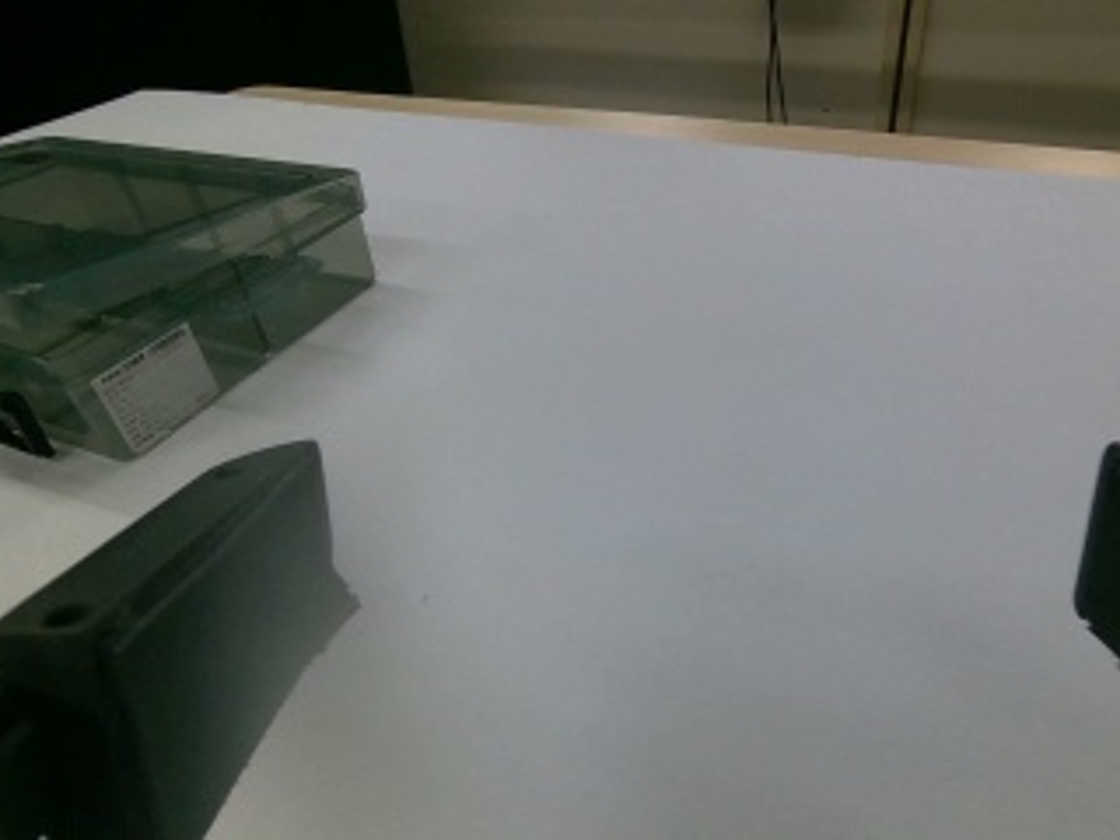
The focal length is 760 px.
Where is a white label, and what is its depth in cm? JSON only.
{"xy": [152, 400], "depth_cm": 24.0}
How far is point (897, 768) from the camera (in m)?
0.148
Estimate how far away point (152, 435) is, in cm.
24.3
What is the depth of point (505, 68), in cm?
165.5
